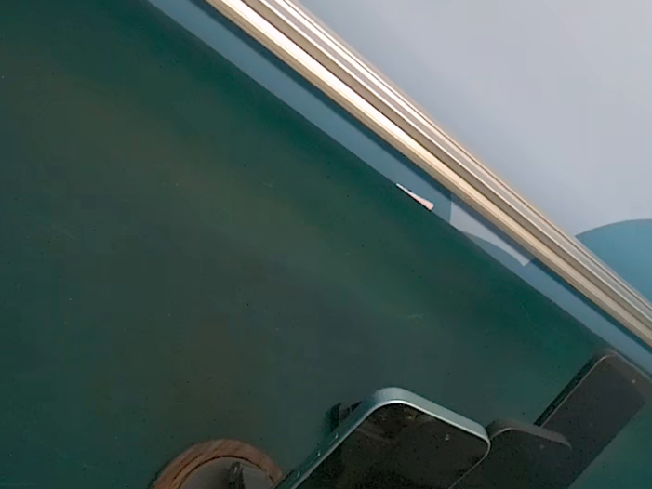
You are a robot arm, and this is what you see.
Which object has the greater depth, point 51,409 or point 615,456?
point 615,456
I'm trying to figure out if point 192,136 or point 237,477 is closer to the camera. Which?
point 237,477
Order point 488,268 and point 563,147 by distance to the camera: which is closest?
point 563,147
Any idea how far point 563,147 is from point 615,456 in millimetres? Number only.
343
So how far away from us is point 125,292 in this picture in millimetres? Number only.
401
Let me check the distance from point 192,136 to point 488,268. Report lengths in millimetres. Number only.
333
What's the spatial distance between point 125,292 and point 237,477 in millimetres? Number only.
122
